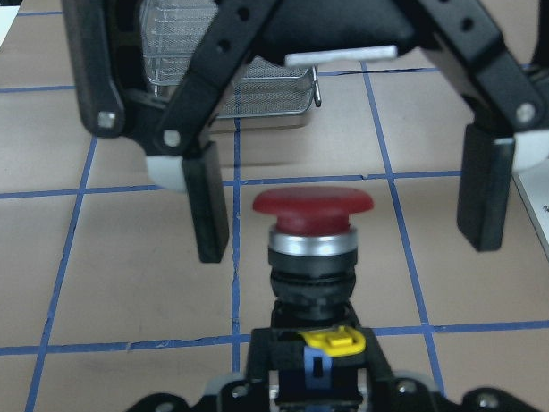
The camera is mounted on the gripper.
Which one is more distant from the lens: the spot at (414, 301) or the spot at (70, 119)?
The spot at (70, 119)
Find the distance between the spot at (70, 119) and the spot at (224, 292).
430 millimeters
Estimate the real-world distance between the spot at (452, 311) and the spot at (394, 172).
227 millimeters
